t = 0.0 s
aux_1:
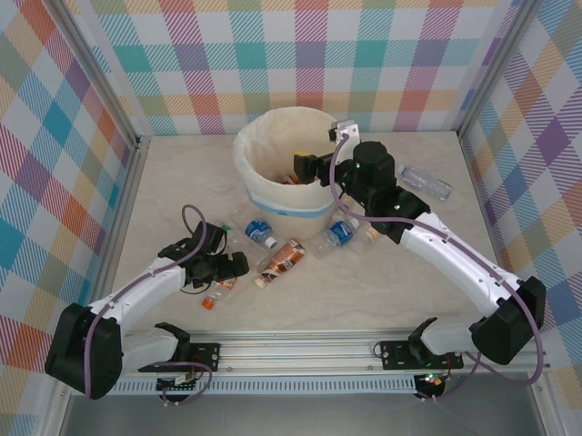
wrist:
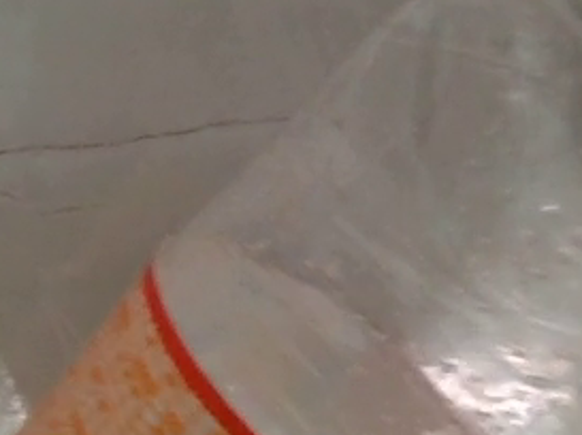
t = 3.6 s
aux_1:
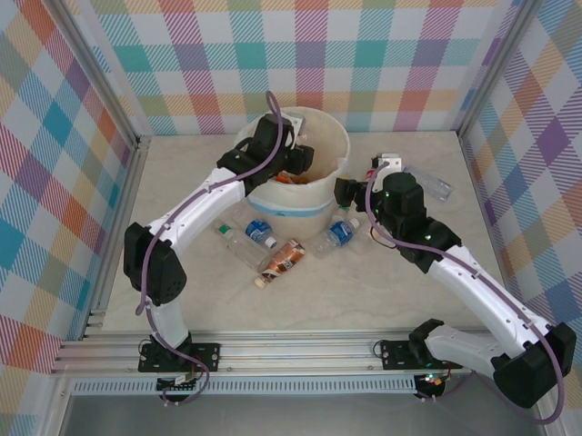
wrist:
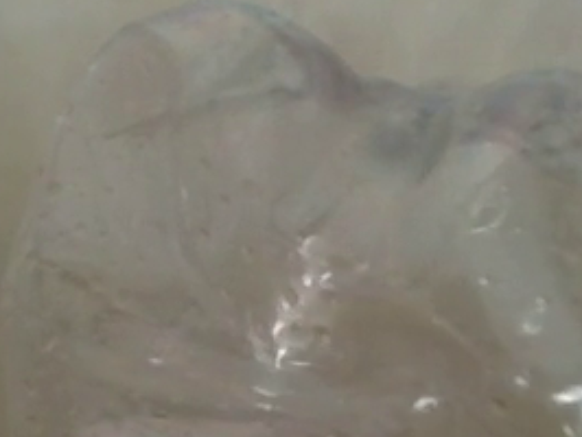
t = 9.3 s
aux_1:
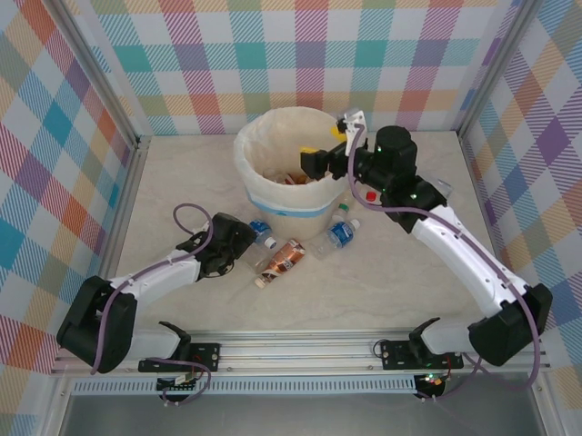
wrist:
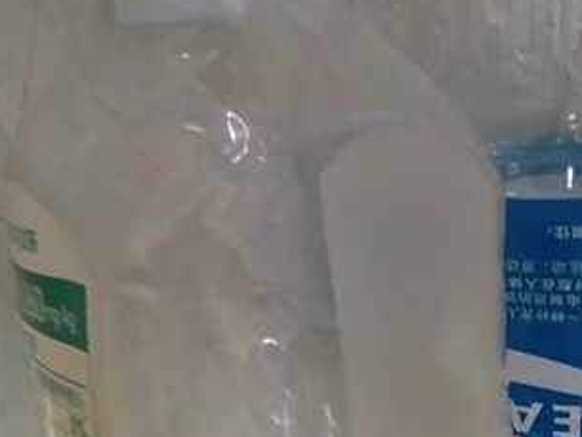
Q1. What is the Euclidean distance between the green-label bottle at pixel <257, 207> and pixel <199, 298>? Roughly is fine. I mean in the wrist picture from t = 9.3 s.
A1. 1 cm

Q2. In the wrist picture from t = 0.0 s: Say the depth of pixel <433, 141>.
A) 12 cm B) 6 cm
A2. A) 12 cm

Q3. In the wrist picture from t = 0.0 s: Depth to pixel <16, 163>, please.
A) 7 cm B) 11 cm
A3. B) 11 cm

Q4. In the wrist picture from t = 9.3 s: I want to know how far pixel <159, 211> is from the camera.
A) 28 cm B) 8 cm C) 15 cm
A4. B) 8 cm

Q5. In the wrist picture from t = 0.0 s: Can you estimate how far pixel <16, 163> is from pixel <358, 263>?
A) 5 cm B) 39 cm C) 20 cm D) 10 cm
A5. A) 5 cm

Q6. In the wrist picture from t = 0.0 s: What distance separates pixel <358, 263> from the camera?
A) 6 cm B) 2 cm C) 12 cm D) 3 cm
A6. C) 12 cm

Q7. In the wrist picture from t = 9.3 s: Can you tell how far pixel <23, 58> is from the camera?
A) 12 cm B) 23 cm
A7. A) 12 cm

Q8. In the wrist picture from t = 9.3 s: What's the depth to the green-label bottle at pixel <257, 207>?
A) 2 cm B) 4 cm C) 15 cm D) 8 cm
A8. D) 8 cm

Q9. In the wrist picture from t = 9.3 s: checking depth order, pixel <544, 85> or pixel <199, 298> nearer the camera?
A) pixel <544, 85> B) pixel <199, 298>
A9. B) pixel <199, 298>

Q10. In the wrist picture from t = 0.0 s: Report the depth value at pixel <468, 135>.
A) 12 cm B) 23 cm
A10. A) 12 cm

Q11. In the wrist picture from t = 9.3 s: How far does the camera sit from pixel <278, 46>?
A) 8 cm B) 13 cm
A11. A) 8 cm

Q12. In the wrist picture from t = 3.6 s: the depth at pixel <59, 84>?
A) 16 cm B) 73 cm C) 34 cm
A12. A) 16 cm

